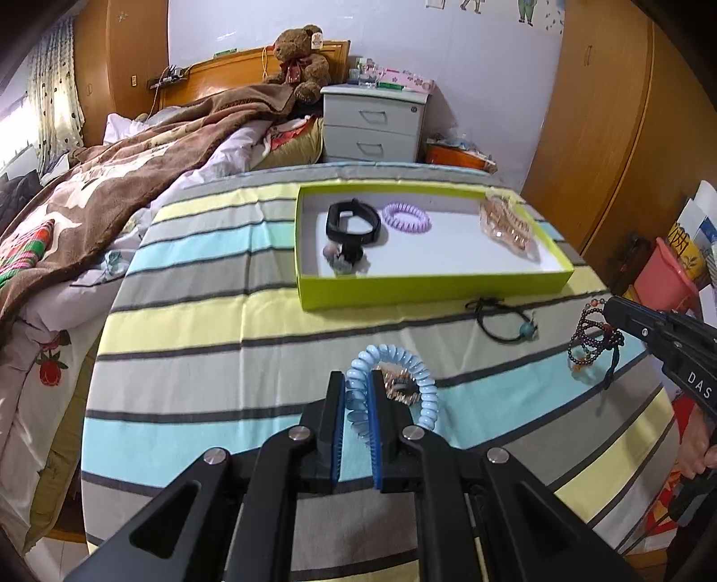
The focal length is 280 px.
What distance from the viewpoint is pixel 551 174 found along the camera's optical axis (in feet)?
2.83

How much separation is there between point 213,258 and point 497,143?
1.50 meters

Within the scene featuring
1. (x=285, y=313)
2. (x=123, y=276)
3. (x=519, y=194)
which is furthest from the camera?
(x=519, y=194)

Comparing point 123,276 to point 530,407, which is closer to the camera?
point 530,407

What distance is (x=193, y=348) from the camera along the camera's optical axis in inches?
6.94

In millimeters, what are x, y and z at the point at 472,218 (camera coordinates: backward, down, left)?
(-314, -113, -150)

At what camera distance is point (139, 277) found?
218 mm

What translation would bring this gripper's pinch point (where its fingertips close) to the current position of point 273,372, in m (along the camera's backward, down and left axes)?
(-0.041, 0.007, 0.053)

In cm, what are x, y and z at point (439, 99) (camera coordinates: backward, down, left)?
(-104.2, -104.9, -42.6)

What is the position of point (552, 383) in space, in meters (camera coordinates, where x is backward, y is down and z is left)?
(-0.174, 0.060, -0.159)

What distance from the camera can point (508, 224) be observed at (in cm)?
26.0

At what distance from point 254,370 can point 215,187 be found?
0.31 metres

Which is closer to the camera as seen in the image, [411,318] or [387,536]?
[387,536]

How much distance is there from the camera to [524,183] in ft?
3.92

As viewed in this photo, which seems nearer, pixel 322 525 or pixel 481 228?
pixel 322 525

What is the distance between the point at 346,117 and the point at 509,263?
935mm

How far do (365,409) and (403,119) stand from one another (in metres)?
1.04

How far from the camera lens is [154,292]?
0.21m

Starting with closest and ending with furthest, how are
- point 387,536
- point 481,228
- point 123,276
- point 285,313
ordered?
1. point 387,536
2. point 285,313
3. point 481,228
4. point 123,276

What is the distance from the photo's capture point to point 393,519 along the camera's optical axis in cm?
11.6

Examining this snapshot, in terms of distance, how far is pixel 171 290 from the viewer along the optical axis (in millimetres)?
210

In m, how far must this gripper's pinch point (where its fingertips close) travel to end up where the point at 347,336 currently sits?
0.07

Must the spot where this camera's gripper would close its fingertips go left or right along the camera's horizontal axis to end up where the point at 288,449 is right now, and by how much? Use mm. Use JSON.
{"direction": "left", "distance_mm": 18}

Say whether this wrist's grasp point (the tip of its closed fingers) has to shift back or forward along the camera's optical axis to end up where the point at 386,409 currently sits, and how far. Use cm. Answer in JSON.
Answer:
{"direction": "back", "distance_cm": 4.2}

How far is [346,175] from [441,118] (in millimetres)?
1167

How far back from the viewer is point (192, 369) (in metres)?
0.17

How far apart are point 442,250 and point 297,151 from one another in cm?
84.8
